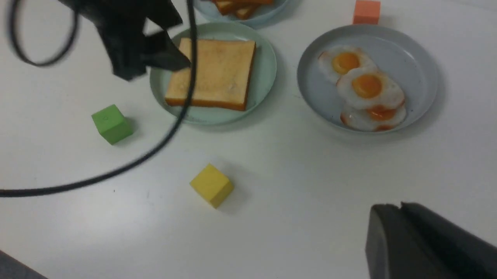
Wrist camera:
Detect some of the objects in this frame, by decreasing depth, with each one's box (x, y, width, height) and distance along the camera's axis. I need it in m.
1. light green plate: [150, 22, 127, 103]; 0.520 m
2. gray plate: [297, 25, 141, 108]; 0.516 m
3. fried egg: [318, 45, 59, 39]; 0.512 m
4. bread slice: [165, 38, 91, 73]; 0.509 m
5. fried egg: [337, 68, 68, 43]; 0.476 m
6. green cube: [92, 105, 41, 40]; 0.468 m
7. fried egg: [340, 104, 67, 27]; 0.467 m
8. yellow cube: [190, 164, 44, 44]; 0.416 m

